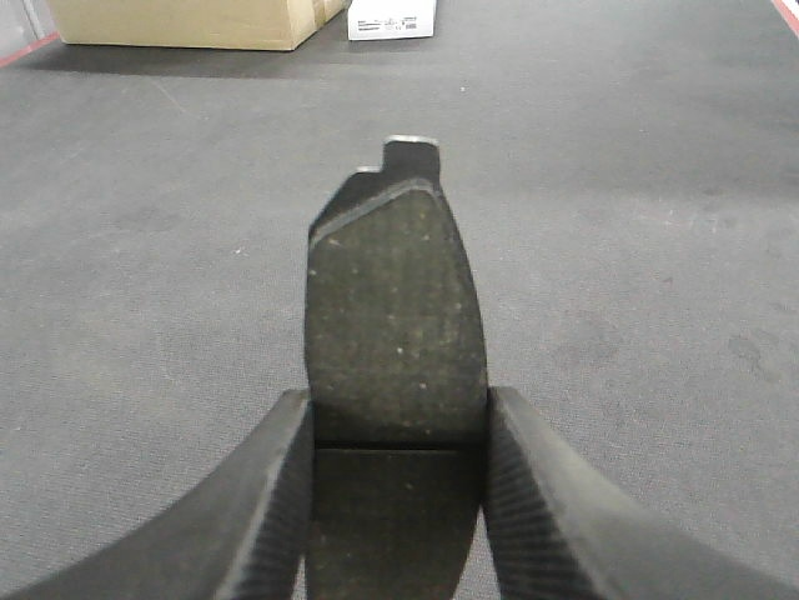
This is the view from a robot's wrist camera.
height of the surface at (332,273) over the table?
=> 25.6 centimetres
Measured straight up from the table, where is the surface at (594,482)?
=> 24.8 centimetres
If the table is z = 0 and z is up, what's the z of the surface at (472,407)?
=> 23.2 centimetres
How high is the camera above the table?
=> 32.7 centimetres
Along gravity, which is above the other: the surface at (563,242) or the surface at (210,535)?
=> the surface at (210,535)
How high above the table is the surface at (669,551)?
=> 25.7 centimetres
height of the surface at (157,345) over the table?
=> 0.0 centimetres
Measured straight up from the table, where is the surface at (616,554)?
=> 25.9 centimetres
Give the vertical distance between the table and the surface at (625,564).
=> 26.0 centimetres
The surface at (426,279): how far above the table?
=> 25.3 centimetres
